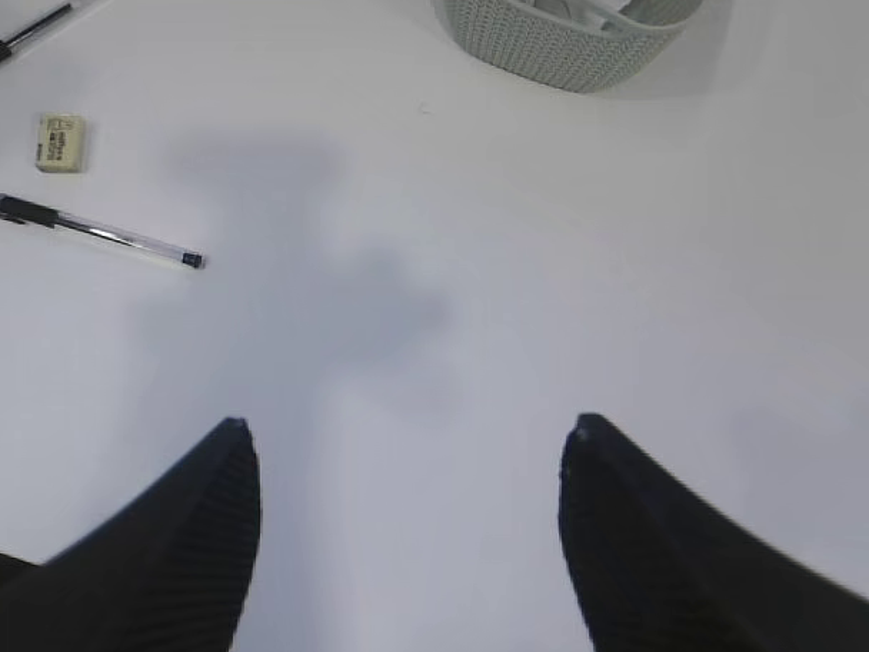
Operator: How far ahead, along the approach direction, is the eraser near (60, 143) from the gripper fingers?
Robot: roughly 31 cm
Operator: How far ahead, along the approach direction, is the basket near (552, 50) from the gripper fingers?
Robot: roughly 33 cm
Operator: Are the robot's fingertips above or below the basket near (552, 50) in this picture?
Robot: below
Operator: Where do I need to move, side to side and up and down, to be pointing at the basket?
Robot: right by 9 cm; up by 3 cm
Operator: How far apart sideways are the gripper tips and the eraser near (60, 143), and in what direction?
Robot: left by 19 cm
